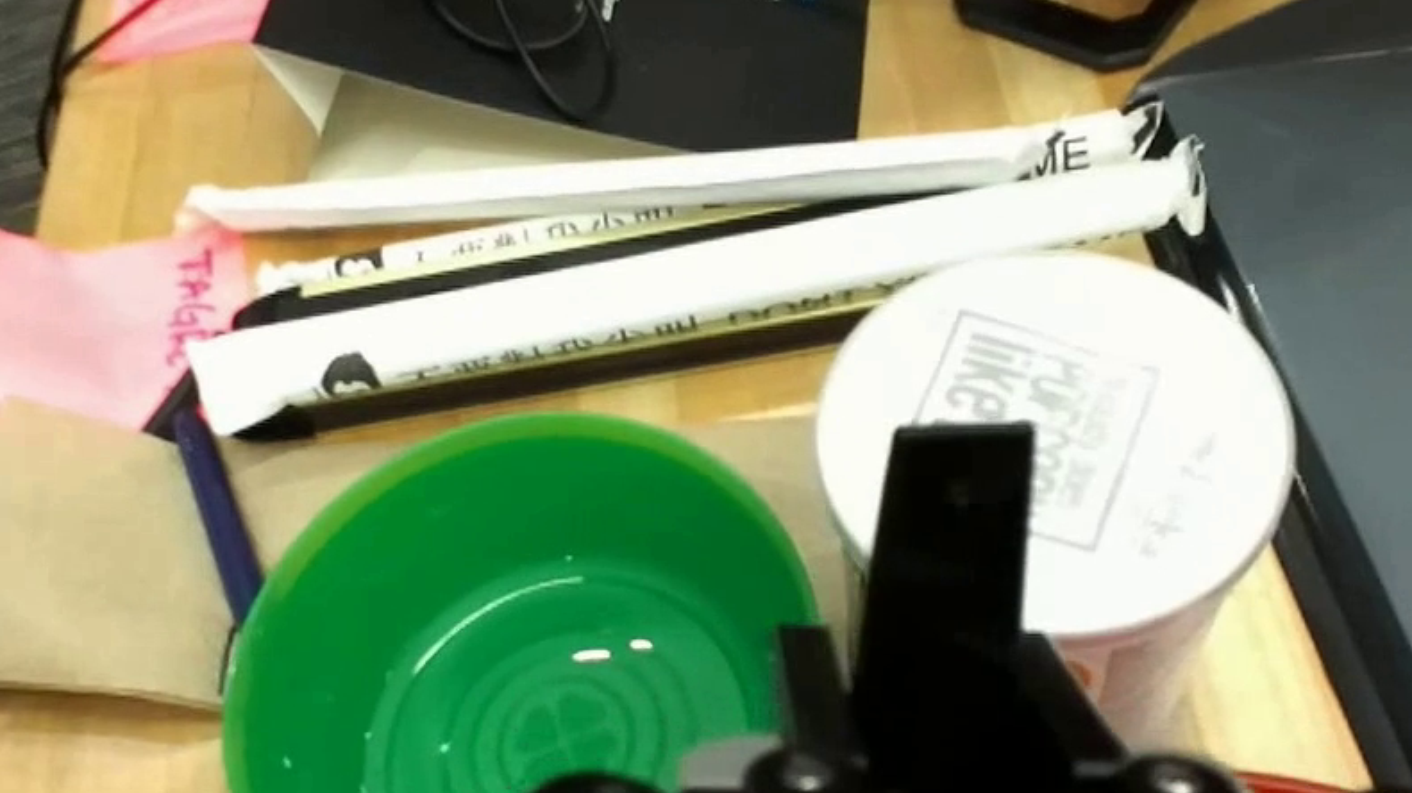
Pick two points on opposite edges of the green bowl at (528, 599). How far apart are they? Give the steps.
Actual size ≈ 12.0 cm
Opposite edges: (224, 756), (774, 519)
Size in pixels = √((774 - 224)² + (756 - 519)²) = 599 px
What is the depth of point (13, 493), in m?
0.33
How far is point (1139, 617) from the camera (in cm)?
20.8
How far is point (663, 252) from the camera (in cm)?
33.1
